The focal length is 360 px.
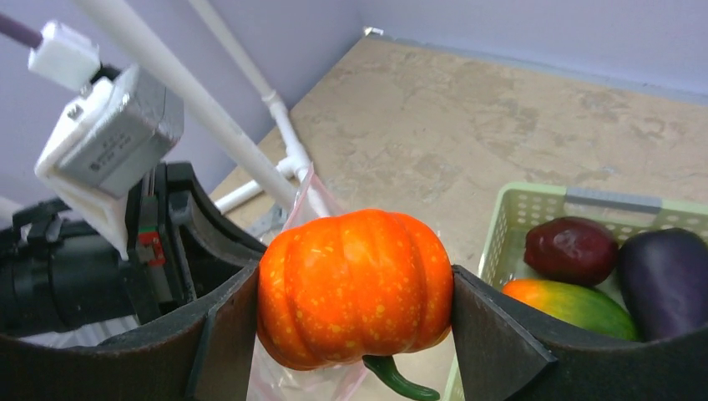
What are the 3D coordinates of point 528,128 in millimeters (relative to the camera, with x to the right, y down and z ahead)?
(246, -114, 530)

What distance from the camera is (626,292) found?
338mm

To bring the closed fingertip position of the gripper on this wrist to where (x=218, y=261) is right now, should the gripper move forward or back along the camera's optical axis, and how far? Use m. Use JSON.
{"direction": "forward", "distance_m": 0.051}

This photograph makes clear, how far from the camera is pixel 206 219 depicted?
0.20m

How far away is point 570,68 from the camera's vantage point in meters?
0.58

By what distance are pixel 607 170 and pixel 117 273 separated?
0.52 meters

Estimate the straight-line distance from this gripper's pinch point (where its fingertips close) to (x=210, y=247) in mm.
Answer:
87

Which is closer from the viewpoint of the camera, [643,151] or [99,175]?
[99,175]

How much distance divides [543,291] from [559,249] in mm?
45

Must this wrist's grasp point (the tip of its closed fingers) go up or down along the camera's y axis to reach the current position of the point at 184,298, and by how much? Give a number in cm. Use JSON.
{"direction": "down", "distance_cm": 2.3}

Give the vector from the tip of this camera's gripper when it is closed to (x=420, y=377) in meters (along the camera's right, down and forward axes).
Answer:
(0.069, 0.166, 0.256)

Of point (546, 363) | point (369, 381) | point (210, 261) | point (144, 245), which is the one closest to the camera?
point (546, 363)

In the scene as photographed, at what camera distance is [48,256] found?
175 mm

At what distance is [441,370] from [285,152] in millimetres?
458

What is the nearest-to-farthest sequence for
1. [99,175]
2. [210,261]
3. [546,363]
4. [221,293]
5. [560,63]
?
[546,363] → [221,293] → [99,175] → [210,261] → [560,63]

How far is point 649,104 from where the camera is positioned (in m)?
0.49

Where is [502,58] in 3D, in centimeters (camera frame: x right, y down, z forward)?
(24.7, -25.6, 63.0)

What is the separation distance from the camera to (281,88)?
2.447ft

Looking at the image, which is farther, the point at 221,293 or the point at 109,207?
the point at 109,207

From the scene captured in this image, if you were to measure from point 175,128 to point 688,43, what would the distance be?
23.66 inches

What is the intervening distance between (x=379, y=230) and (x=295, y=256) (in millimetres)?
29

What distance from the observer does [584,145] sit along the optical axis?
48.6 cm

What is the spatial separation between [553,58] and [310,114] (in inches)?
17.32

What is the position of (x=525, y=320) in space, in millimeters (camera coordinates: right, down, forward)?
(38, 27, 83)

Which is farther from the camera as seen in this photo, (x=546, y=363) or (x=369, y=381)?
(x=369, y=381)

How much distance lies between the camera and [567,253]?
1.172 ft

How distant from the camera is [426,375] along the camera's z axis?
0.40 m
